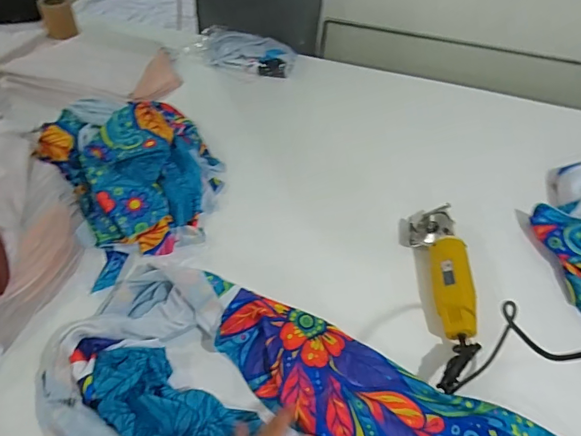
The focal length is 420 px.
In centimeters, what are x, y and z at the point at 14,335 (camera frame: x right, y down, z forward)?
(-43.4, 18.5, 65.7)

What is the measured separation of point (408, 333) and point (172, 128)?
1.979ft

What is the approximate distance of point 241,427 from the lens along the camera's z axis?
0.532 meters

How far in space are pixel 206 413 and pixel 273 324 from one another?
0.151m

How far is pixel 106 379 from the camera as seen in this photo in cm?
56.9

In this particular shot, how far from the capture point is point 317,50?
135.0 centimetres

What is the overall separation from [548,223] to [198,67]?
0.932 metres

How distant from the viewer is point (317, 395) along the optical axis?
59.0 cm

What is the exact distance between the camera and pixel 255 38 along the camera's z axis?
1.158 metres

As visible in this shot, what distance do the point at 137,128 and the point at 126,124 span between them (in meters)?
0.023

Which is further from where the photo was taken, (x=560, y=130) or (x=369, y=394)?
(x=560, y=130)

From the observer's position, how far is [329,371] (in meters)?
0.615

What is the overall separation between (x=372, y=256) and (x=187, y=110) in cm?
57.6

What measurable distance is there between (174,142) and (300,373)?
507 mm

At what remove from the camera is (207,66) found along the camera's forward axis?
1.162 metres

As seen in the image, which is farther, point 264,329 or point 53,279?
point 53,279

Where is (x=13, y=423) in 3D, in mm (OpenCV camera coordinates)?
(-377, 279, 568)

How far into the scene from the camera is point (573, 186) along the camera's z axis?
34.94 inches

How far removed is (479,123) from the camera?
1004 millimetres

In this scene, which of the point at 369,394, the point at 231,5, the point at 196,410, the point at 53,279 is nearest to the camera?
the point at 196,410

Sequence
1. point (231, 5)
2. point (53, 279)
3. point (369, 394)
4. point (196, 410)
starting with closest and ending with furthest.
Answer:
point (196, 410) < point (369, 394) < point (53, 279) < point (231, 5)

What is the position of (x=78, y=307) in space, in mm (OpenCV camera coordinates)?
(-347, 146, 684)
